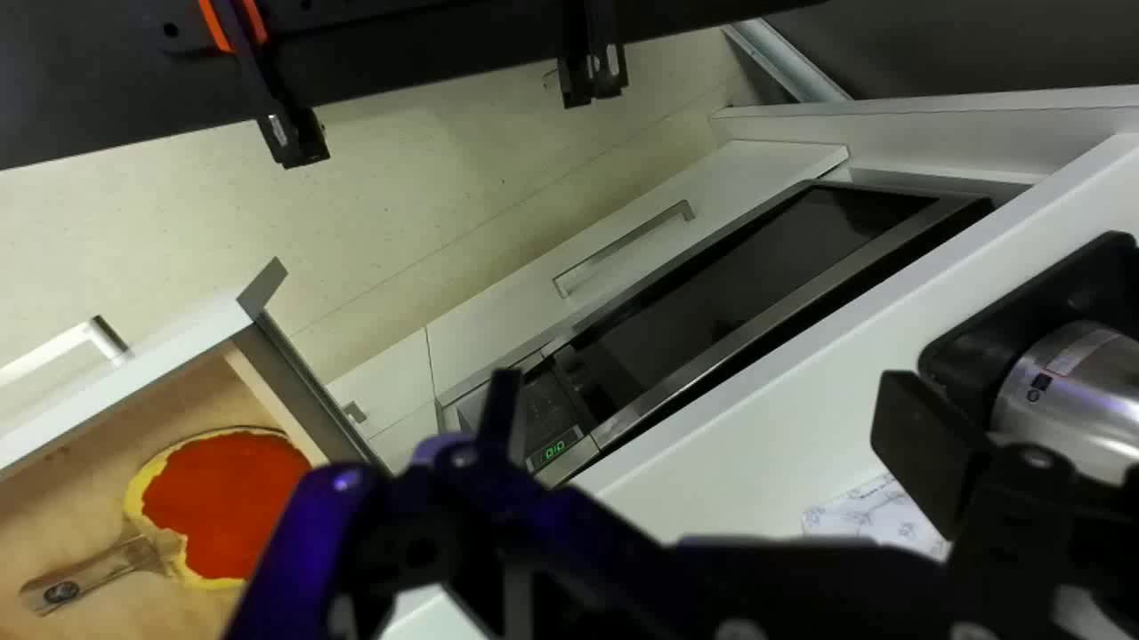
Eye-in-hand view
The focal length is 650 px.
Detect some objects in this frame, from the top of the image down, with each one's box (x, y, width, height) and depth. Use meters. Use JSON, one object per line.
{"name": "white cabinet", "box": [384, 135, 755, 505], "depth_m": 0.528}
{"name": "white cabinet", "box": [427, 141, 420, 263], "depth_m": 1.022}
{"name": "black microwave oven", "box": [511, 180, 482, 304], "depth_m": 0.738}
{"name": "white drawer", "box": [0, 260, 376, 379], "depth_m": 0.570}
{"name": "silver metal pot", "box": [992, 321, 147, 164], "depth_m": 0.498}
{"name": "white cabinet", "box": [328, 329, 110, 145], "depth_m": 0.998}
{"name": "white printed paper", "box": [803, 474, 146, 87], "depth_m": 0.527}

